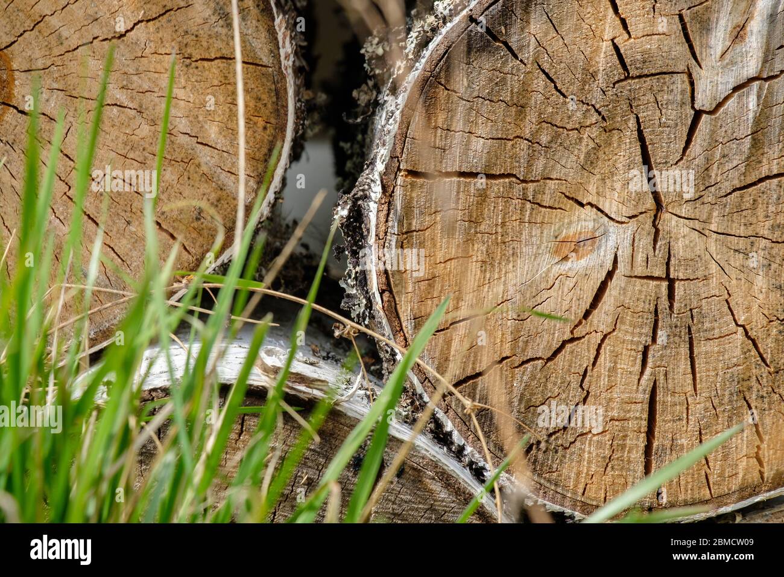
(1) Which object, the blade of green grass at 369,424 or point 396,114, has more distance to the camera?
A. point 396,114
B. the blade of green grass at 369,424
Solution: A
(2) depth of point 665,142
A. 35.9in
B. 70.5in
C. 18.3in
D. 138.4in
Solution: C
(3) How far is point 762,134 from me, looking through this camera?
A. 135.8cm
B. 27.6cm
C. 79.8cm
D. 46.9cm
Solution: D
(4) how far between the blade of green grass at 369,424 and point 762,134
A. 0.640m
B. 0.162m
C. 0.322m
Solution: C
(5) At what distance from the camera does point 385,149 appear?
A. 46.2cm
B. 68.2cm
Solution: A
